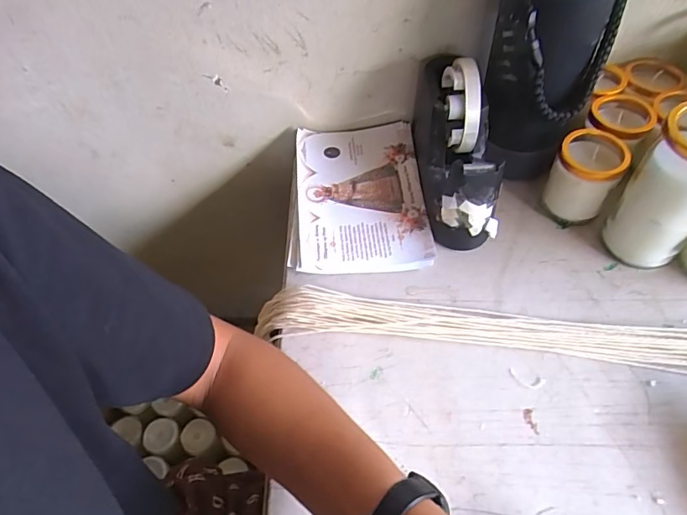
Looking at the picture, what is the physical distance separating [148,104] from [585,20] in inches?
19.07

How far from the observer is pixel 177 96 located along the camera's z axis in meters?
0.581

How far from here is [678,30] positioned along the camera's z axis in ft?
1.747

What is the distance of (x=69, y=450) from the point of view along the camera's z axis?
0.240 m

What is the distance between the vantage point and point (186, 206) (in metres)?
0.744

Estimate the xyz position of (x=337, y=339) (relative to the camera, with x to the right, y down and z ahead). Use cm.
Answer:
(-0.6, 7.5, 43.5)

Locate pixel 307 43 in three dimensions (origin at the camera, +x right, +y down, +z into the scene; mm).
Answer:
(-41, -241, 531)

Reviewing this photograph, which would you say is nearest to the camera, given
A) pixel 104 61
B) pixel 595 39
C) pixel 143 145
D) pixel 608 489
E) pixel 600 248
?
pixel 608 489

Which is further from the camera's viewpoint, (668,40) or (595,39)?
(668,40)

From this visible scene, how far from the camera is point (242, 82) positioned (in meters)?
0.568

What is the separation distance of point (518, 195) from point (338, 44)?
265 mm

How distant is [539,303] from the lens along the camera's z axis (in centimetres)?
45.0

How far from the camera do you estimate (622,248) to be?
46.5 centimetres

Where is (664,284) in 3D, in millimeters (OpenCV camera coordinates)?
(307, 26, 459)

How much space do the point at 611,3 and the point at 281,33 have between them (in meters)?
0.321

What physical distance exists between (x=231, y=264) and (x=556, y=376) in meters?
0.559

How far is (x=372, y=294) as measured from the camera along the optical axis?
1.500 ft

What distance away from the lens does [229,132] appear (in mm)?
623

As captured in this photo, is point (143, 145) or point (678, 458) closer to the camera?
point (678, 458)

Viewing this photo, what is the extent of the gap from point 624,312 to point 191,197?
1.918ft

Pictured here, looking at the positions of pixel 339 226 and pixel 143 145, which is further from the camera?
pixel 143 145

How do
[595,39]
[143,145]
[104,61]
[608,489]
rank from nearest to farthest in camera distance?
[608,489] < [595,39] < [104,61] < [143,145]

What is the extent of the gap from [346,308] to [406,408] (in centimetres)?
10.4
